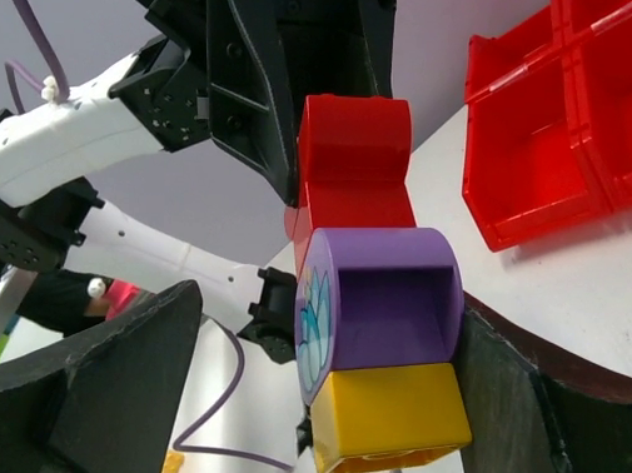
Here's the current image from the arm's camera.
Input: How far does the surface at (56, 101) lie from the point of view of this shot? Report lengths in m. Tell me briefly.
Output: Along the camera's viewing axis, the surface at (56, 101) is 0.373 m out.
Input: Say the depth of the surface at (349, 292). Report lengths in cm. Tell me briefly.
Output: Seen from the camera, the surface at (349, 292) lies at a depth of 11.9 cm.
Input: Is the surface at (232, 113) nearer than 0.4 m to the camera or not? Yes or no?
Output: Yes.
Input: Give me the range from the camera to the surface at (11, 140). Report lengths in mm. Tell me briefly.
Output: Measured from the camera, the surface at (11, 140) is 388 mm away.
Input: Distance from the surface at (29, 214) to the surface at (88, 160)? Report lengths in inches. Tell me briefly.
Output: A string stretched from the surface at (88, 160) to the surface at (29, 214) would measure 4.0 in.
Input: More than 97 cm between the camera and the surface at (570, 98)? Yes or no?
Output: No.
